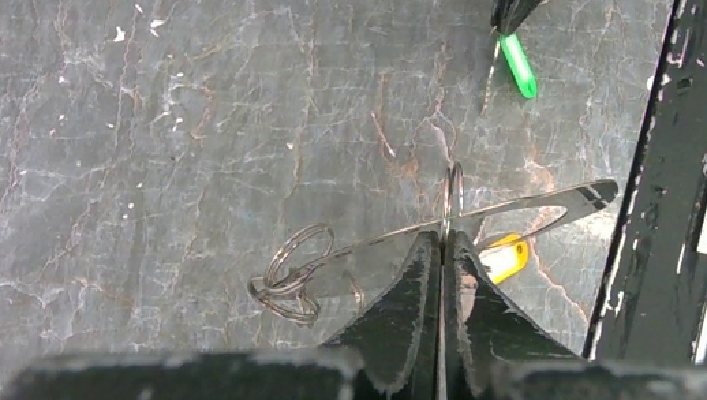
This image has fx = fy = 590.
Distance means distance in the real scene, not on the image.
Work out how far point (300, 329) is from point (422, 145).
My estimate is 0.13 meters.
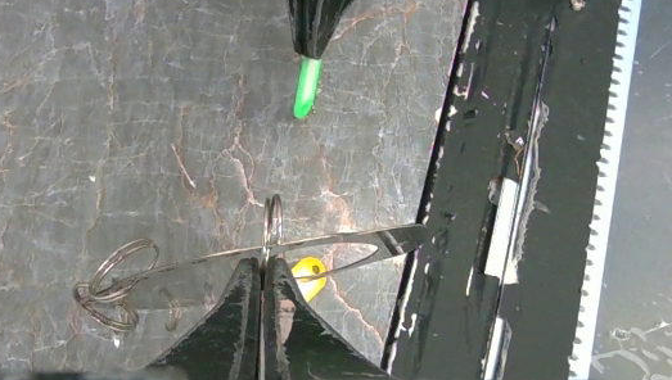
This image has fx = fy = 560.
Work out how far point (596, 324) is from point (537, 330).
My estimate is 0.04 meters.
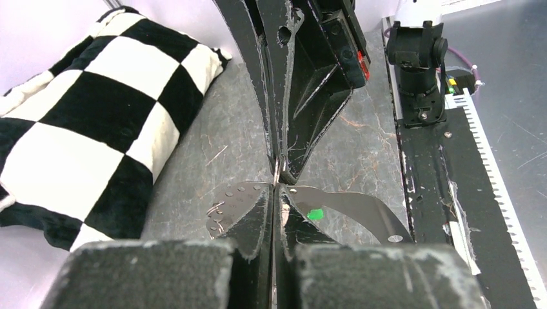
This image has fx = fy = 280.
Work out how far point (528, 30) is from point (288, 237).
My estimate is 0.74 meters.
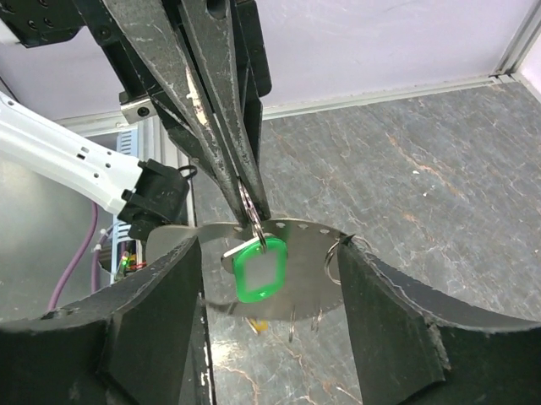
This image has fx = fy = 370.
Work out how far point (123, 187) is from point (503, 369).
My estimate is 0.43 meters.
